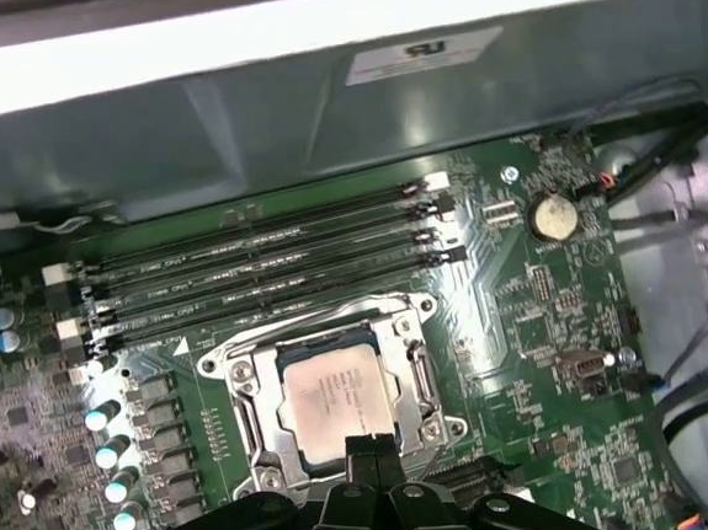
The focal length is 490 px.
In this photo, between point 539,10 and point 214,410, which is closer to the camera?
point 539,10

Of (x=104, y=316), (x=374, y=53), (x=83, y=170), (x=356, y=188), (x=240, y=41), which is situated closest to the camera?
(x=240, y=41)

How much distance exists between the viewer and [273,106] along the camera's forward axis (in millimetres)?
105

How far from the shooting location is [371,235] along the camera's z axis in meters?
0.206

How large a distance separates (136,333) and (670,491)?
252 mm

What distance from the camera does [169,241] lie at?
19.4 centimetres

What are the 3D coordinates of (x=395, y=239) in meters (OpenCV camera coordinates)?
(0.018, -0.011, 0.208)

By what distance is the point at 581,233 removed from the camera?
0.739ft

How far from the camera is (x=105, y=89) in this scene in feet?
0.172

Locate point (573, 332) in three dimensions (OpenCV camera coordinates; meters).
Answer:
(0.100, 0.031, 0.224)

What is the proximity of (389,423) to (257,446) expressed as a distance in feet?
0.178

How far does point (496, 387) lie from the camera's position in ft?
0.713

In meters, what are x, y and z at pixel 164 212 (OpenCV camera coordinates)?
(-0.075, -0.021, 0.192)

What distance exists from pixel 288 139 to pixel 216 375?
107 millimetres

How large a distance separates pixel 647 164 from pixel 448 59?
0.599 ft

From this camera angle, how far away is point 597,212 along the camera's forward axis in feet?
0.744

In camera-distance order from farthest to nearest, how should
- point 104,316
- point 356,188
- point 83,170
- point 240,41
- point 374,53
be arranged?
point 356,188 > point 104,316 > point 83,170 > point 374,53 > point 240,41

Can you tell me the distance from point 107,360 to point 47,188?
0.084 metres

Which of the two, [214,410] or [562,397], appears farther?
[562,397]

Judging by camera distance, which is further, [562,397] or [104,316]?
[562,397]

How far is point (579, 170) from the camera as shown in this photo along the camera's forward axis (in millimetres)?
225

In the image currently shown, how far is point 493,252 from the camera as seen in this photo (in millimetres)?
218

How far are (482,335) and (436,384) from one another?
1.18 inches
